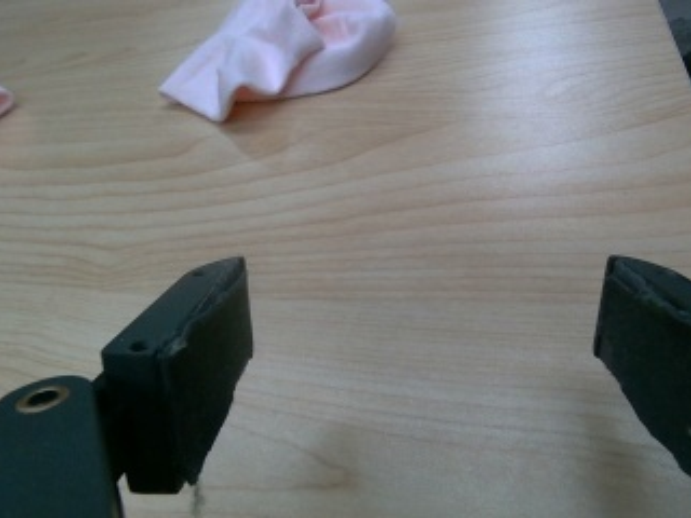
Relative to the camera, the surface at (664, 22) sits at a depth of nineteen centimetres.
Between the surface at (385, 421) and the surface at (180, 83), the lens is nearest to the surface at (385, 421).
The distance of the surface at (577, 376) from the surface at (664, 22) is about eighteen centimetres.
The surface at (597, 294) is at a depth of twelve centimetres.
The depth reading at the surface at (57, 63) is thirty-two centimetres.
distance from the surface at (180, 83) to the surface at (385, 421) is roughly twenty centimetres
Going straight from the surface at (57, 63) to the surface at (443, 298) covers thirty-two centimetres.
